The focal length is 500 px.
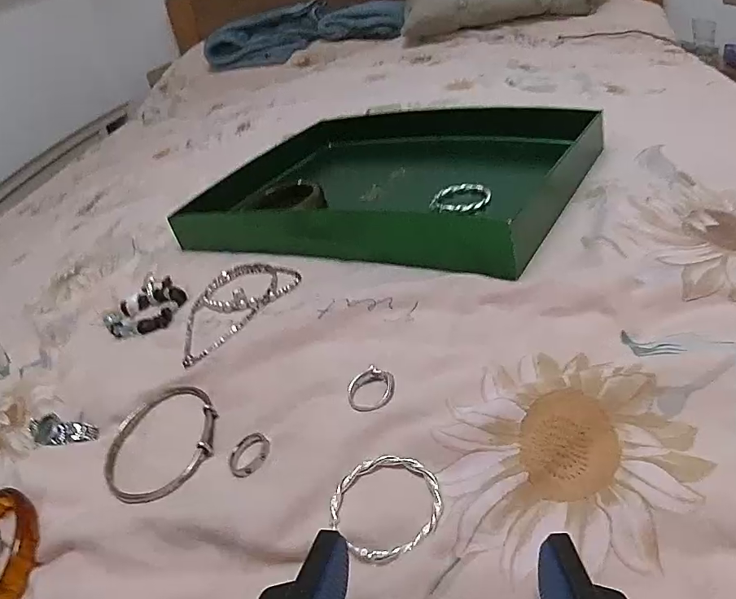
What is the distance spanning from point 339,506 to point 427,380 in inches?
2.52

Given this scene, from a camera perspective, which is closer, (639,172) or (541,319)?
(541,319)

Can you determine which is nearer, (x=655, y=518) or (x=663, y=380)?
(x=655, y=518)

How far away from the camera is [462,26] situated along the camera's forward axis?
1.20m

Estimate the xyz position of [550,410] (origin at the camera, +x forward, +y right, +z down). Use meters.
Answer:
(0.170, 0.066, 0.039)

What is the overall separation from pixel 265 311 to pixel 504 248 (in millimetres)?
135

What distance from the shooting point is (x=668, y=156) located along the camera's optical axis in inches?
12.87

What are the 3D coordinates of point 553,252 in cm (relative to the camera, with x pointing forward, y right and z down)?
(25.6, 9.7, -2.8)

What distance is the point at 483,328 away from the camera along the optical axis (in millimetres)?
220

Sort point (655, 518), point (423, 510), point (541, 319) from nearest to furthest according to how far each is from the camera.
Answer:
1. point (655, 518)
2. point (423, 510)
3. point (541, 319)

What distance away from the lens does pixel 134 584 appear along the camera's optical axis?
0.16m

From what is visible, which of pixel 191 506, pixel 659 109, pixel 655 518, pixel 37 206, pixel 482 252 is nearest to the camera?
pixel 655 518

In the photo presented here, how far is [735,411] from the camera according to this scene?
14.1 cm

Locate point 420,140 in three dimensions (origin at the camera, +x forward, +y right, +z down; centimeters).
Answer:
(48.2, 4.7, -16.0)

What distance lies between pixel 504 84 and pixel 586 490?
64.7 cm

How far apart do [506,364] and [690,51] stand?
1717mm

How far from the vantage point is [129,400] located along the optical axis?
26.2 centimetres

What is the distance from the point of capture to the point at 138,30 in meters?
1.96

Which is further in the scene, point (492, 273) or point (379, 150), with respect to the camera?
point (379, 150)

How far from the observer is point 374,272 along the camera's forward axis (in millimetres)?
288

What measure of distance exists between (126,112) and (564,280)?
259.7 cm

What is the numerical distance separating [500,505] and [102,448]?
0.685 ft

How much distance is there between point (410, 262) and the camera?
281mm
